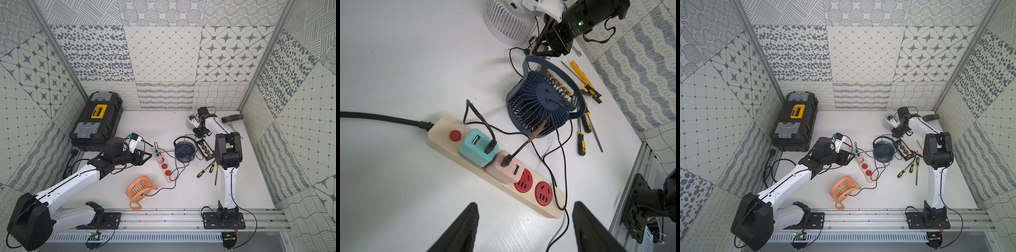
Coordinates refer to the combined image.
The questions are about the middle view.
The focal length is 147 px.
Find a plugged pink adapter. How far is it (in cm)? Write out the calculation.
Location: (507, 169)
Opposite edges: (493, 159), (520, 179)
Size in pixels = √((520 − 493)² + (179 − 159)²) = 34 px
Real size ≈ 4.3 cm
Depth = focal length × real size ÷ size in pixels = 147 × 4.3 ÷ 34 = 18.6 cm
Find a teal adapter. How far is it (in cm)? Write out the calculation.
Location: (478, 147)
Opposite edges: (464, 139), (493, 158)
Size in pixels = √((493 − 464)² + (158 − 139)²) = 35 px
Real size ≈ 4.0 cm
Depth = focal length × real size ÷ size in pixels = 147 × 4.0 ÷ 35 = 16.8 cm
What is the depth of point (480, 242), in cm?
20.6
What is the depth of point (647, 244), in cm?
38.1
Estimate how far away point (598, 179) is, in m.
0.387
